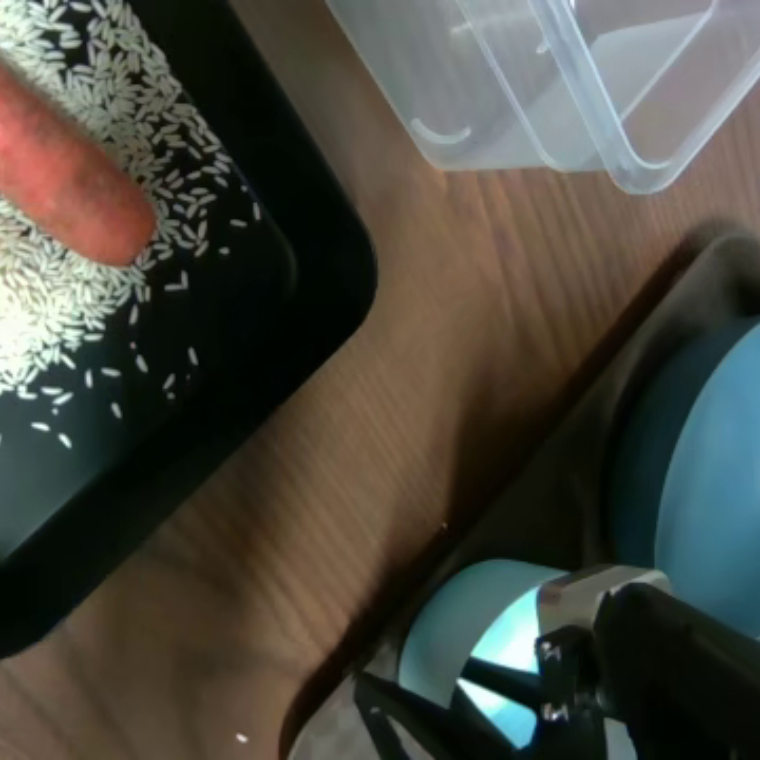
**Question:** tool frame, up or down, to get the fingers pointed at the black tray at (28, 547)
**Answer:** Down.

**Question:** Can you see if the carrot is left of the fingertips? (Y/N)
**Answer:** Y.

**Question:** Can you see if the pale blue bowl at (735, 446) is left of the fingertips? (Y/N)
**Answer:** N.

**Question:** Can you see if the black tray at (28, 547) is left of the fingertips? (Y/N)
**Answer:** Y.

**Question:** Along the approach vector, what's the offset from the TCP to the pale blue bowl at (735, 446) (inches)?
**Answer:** About 11.8 inches.

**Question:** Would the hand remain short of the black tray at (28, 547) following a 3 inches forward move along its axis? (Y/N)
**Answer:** Y.

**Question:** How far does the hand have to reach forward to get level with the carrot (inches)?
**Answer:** About 4.9 inches.

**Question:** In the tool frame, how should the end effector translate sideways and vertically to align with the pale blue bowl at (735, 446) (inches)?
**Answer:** Right by 11.4 inches, then down by 6.1 inches.

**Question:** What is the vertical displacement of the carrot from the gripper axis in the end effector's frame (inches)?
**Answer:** Up by 1.9 inches.

